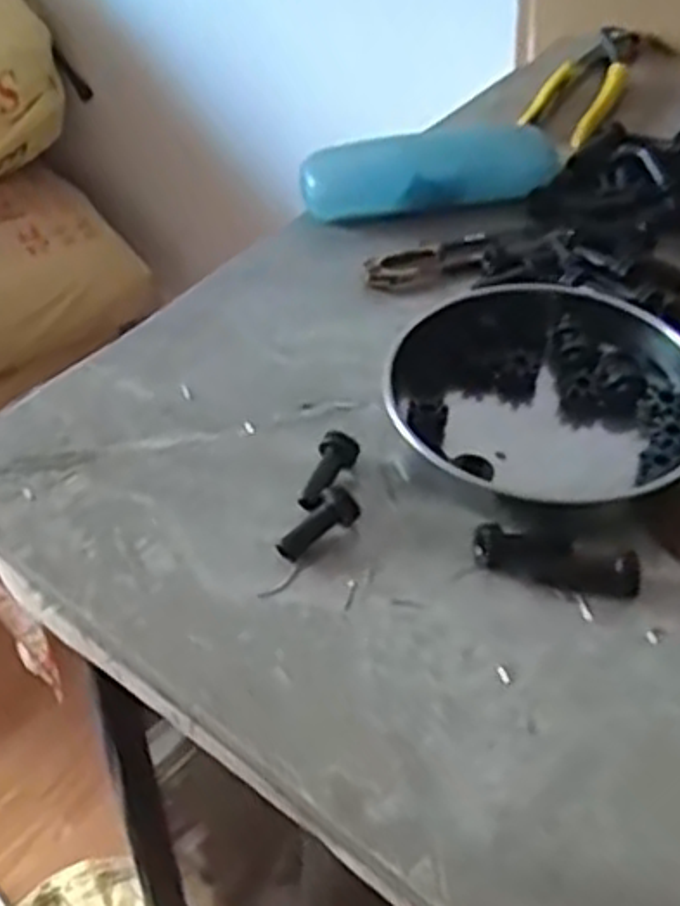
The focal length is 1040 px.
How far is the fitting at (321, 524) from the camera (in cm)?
43.5
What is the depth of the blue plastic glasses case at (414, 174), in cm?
61.5
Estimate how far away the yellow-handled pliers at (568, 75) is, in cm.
70.6
